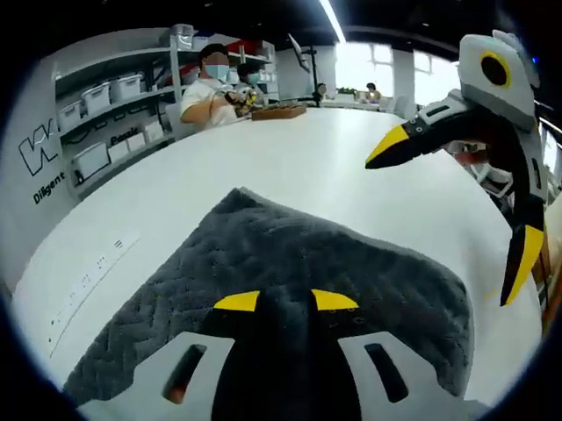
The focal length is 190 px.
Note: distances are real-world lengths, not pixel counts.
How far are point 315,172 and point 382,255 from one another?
20.5 centimetres

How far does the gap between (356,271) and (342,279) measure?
0.043 feet

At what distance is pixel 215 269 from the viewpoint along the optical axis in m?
0.123

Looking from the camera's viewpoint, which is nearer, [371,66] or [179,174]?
[179,174]

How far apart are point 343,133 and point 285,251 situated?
53.6cm

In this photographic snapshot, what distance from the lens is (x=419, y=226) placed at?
17.6 cm

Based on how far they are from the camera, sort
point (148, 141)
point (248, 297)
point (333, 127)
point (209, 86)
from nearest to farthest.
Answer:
1. point (248, 297)
2. point (333, 127)
3. point (209, 86)
4. point (148, 141)

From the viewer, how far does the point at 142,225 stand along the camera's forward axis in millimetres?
220

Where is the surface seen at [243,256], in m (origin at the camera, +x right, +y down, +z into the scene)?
(-0.030, 0.034, 0.132)

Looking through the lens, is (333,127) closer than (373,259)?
No

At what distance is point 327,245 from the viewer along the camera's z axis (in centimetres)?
13.7

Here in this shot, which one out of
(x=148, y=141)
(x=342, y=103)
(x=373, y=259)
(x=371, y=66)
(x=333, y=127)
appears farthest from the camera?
(x=371, y=66)

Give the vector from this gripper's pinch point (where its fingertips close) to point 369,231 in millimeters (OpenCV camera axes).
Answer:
(92, -29, 57)

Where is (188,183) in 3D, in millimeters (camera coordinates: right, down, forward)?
(-184, -52, 320)

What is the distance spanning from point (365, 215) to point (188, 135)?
4.616 ft

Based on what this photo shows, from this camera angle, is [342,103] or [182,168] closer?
[182,168]

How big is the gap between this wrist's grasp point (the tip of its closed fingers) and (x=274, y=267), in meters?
0.012

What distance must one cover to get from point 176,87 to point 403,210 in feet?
7.735

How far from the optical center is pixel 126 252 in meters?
0.175

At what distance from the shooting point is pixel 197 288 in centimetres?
11.1

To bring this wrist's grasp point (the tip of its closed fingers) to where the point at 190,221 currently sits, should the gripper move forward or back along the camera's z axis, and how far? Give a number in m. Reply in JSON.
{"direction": "forward", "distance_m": 0.097}

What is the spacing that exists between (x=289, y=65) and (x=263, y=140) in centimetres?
510.9

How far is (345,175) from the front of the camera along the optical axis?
0.291m

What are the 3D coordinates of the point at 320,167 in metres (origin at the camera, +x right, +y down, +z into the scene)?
(0.063, -0.076, 0.322)

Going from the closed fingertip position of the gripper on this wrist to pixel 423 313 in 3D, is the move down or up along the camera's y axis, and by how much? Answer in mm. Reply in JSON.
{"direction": "down", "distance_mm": 18}

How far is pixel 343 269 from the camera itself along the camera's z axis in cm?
12.3

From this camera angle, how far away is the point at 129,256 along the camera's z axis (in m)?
0.169
